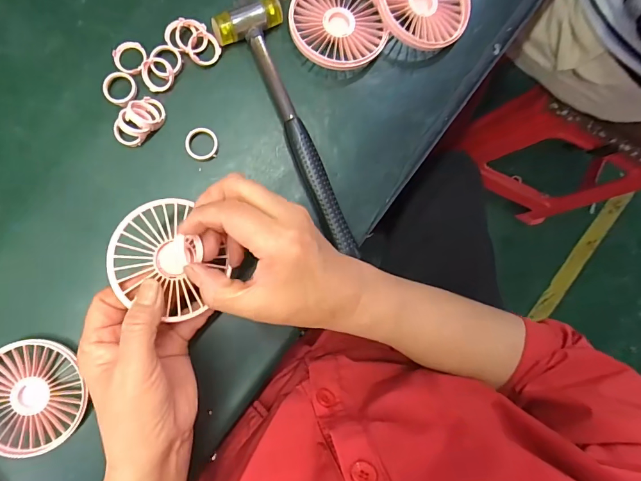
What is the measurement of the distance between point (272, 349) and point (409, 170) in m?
0.20

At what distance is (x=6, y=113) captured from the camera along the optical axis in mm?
322

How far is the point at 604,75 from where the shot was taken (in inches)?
23.17

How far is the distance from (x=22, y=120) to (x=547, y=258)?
1.49m

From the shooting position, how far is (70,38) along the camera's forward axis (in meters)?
0.33

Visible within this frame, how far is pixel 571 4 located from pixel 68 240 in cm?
69.6

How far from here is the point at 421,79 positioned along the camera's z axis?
374 mm

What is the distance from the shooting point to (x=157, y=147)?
33.7 cm

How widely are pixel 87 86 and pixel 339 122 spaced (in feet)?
0.75

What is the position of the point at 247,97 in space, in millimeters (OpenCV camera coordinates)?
(-68, -131, 353)

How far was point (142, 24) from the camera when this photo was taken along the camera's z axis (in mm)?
335

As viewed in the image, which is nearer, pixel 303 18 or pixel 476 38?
pixel 303 18

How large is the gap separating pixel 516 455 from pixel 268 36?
0.35m

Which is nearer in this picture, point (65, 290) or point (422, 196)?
point (65, 290)

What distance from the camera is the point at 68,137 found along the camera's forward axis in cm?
32.9

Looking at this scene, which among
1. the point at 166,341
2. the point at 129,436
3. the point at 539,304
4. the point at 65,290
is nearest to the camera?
the point at 129,436

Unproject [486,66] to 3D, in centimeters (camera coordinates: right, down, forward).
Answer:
(15.5, -16.6, 38.6)

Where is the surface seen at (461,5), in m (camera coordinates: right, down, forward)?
(0.130, -0.220, 0.375)

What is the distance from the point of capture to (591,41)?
569 mm

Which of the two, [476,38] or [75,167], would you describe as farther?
[476,38]

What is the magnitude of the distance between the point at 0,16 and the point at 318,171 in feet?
1.04

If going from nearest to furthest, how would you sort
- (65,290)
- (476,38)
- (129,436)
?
(129,436), (65,290), (476,38)

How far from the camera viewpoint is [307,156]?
0.34 m
